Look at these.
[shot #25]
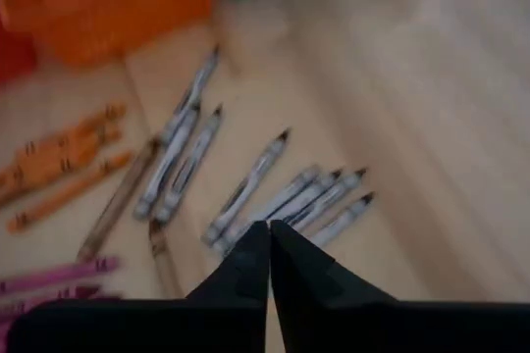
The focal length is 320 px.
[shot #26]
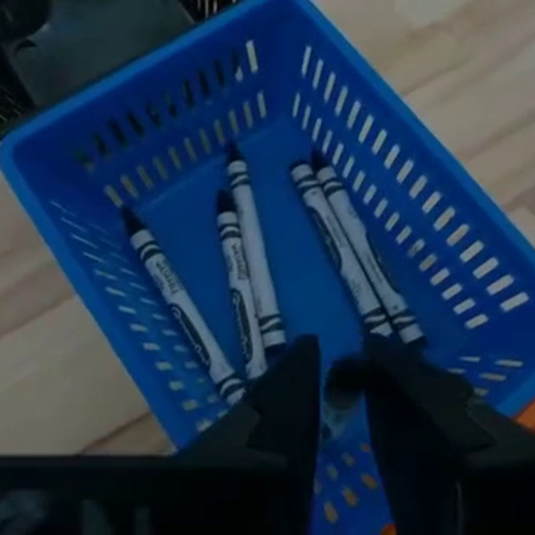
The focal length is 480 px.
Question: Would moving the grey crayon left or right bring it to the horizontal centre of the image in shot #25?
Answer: right

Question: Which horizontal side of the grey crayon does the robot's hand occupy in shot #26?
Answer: left

